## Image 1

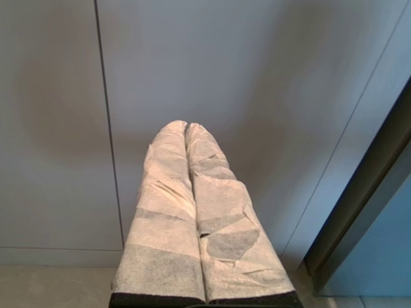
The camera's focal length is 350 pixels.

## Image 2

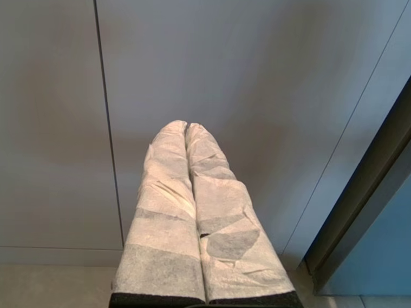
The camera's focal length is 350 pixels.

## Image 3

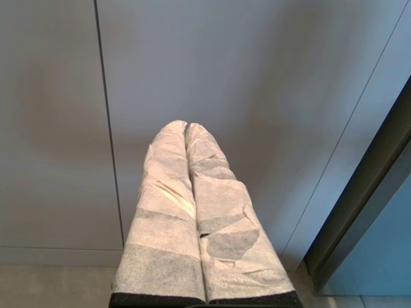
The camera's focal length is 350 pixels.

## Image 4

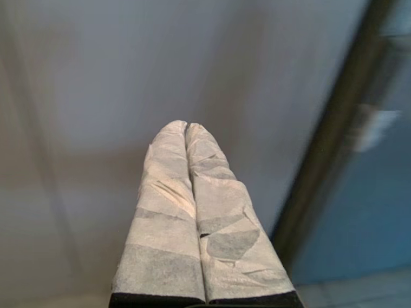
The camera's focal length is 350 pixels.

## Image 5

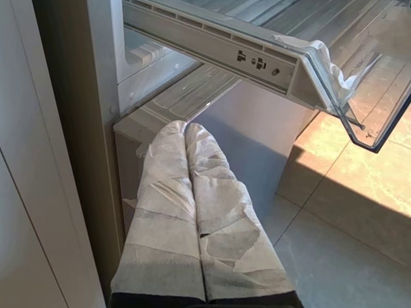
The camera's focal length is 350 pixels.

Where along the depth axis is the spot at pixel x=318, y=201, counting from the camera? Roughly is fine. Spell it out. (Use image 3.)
Nine hundred fourteen millimetres.
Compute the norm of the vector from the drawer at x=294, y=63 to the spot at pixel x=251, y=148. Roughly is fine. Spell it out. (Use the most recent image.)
Three hundred eighty-six millimetres.
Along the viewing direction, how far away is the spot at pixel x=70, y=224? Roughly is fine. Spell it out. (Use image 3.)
Nine hundred five millimetres.
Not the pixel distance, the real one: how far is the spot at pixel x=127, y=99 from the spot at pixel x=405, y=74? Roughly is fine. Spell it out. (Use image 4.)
Four hundred twenty-seven millimetres.
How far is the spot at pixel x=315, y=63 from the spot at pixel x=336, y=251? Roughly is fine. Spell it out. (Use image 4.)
Five hundred eighty-two millimetres.
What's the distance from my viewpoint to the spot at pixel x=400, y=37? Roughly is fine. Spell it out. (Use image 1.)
Six hundred twelve millimetres.
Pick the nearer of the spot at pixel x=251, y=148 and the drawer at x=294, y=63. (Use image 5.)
The drawer at x=294, y=63.
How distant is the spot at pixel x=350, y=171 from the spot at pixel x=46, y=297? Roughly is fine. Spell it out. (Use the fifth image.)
One thousand three hundred four millimetres.
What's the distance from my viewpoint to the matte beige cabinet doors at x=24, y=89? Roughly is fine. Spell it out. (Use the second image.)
Five hundred ninety-two millimetres.
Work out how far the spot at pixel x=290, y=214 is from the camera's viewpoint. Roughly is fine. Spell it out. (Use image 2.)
Nine hundred forty-eight millimetres.
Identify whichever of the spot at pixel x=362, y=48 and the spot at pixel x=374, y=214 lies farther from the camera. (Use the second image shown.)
The spot at pixel x=374, y=214.
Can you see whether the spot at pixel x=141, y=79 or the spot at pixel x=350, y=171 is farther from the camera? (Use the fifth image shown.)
The spot at pixel x=350, y=171.
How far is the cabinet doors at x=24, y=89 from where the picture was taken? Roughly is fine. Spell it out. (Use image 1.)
Five hundred ninety-two millimetres.
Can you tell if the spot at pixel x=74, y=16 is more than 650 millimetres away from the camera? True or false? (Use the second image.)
False.
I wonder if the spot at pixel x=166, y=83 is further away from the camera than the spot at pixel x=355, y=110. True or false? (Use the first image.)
False.
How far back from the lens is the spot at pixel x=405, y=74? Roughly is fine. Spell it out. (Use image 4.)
Five hundred eighty-five millimetres.
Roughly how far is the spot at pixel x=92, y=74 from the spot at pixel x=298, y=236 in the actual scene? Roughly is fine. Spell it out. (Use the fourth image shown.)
Six hundred sixty-nine millimetres.
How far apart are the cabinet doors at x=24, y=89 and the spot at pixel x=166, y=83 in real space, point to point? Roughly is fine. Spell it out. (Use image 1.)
Two hundred fifty-four millimetres.
